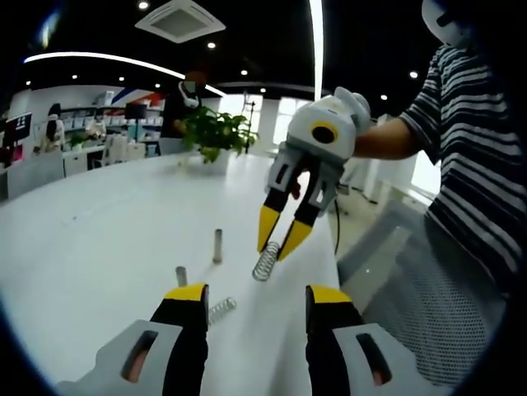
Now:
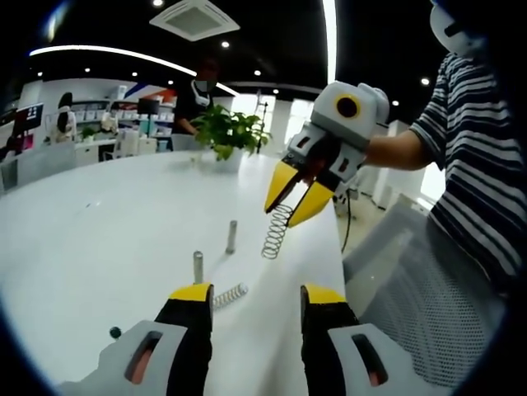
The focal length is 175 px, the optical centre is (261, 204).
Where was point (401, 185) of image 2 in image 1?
[391, 177]
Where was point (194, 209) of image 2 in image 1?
[181, 216]
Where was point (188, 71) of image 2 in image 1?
[175, 73]
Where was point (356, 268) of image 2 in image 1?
[351, 269]
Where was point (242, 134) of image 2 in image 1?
[228, 135]
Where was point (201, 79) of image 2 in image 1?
[189, 80]
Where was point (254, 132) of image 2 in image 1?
[240, 132]
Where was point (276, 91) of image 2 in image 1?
[263, 89]
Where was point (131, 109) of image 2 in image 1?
[118, 114]
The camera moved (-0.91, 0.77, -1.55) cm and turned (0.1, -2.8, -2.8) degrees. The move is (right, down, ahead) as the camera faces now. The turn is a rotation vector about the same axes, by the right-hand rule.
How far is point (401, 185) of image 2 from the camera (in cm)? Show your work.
Match in image 1: (391, 177)
Lens distortion: too large to triangulate
Depth by eye: about 321.6 cm
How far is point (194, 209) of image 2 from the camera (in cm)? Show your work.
Match in image 1: (181, 216)
Lens distortion: too large to triangulate
Depth by eye: about 40.5 cm
